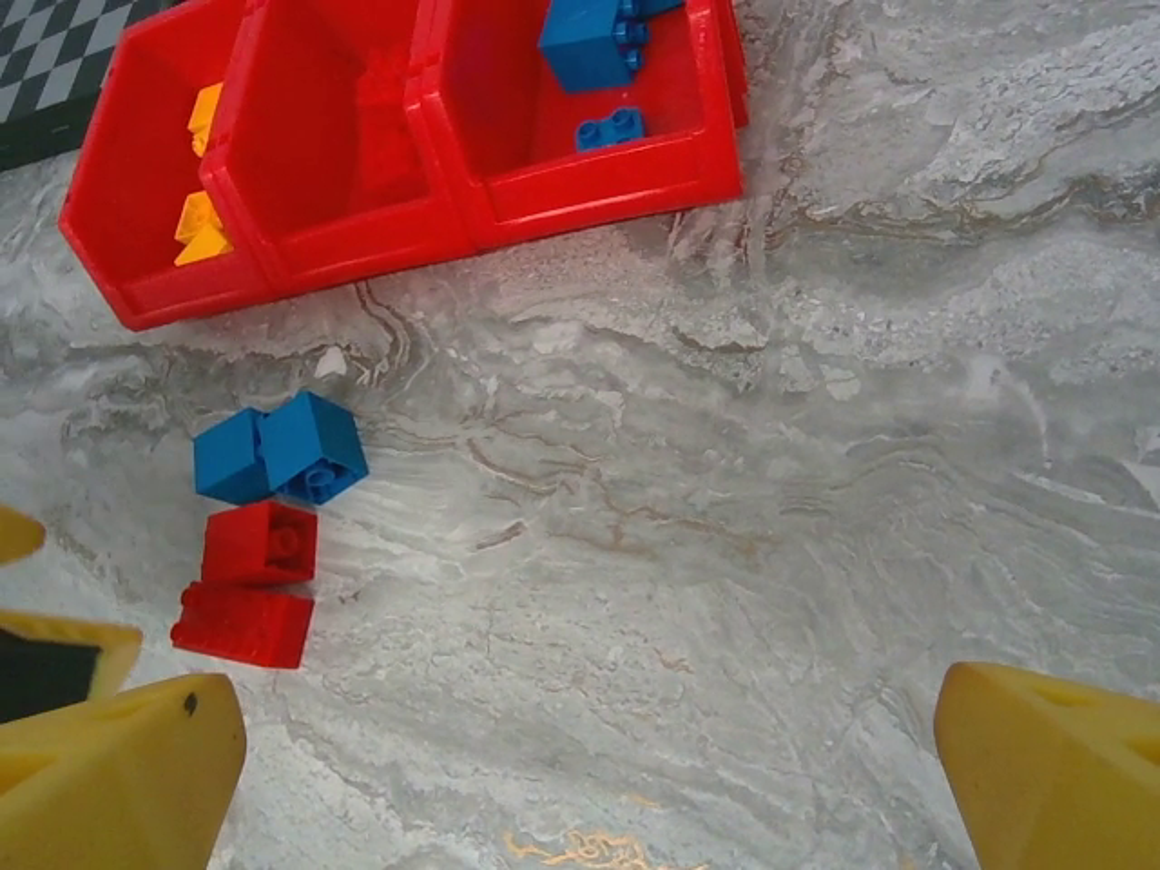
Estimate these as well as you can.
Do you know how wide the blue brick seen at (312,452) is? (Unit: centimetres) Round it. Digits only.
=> 4
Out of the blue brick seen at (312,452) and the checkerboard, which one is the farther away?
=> checkerboard
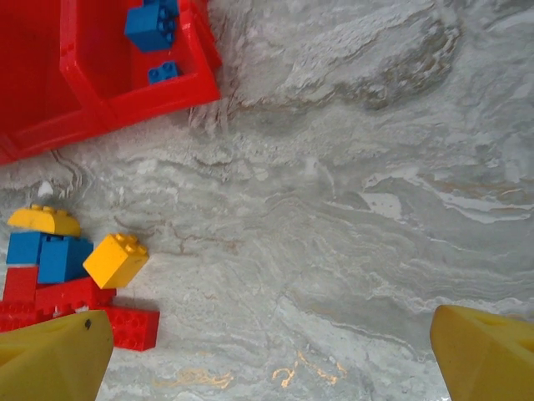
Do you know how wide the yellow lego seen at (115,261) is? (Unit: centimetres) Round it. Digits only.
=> 5
